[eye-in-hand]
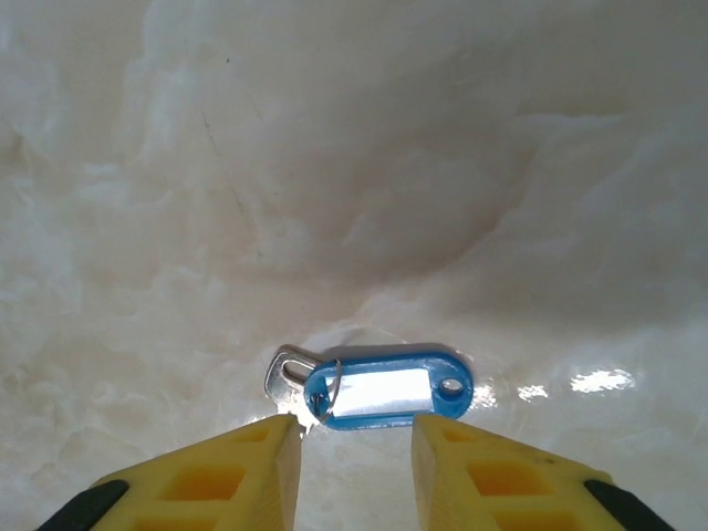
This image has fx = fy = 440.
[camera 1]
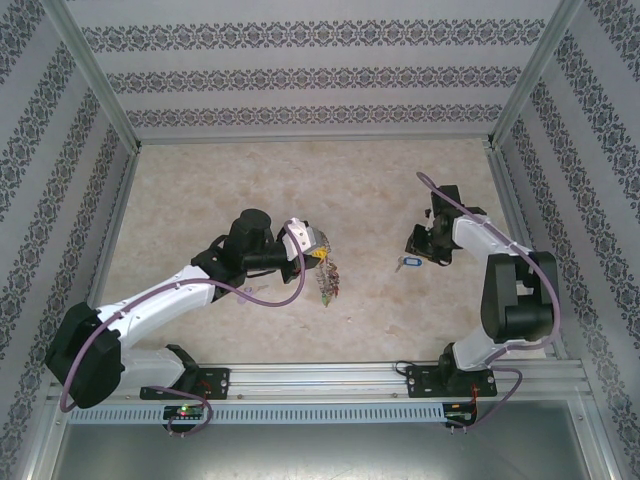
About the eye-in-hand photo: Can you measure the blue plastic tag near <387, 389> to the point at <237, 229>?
0.064m.
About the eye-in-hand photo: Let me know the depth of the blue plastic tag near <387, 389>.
0.126m.
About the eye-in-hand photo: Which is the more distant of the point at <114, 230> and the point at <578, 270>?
The point at <114, 230>.
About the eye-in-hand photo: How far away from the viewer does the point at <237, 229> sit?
0.126m.
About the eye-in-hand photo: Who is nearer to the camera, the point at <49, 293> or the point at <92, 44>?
The point at <92, 44>.
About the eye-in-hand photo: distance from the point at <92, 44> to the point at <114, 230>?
0.054m.
